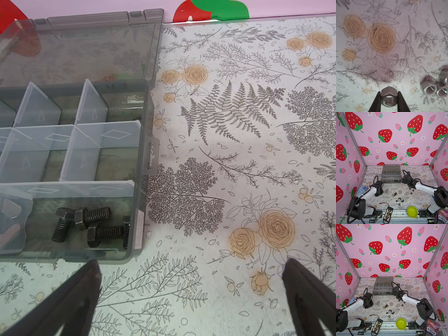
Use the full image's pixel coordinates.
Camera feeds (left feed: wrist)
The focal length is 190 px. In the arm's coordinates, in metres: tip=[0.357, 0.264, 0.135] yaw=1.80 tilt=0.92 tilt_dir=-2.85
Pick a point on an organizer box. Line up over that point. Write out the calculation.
Organizer box: pixel (143, 186)
Where the gripper would land: (199, 264)
Error right in the picture ≈ -0.057 m
Error up in the picture ≈ 0.071 m
Picture right, in the arm's axes = (cos(yaw), sin(yaw)) = (cos(1.80), sin(1.80)) = (-0.227, 0.974)
Picture up, in the arm's axes = (-sin(yaw), cos(yaw)) = (-0.974, -0.227)
Move = error right × picture right + error up × picture up = -0.057 × (-0.227, 0.974) + 0.071 × (-0.974, -0.227) = (-0.056, -0.072) m
Target = tip + move = (0.357, 0.264) + (-0.056, -0.072) = (0.301, 0.192) m
Distance to move = √((-0.056)² + (-0.072)²) = 0.091 m
Lined up before moving (within 0.02 m)? 0.091 ≥ 0.02, so no
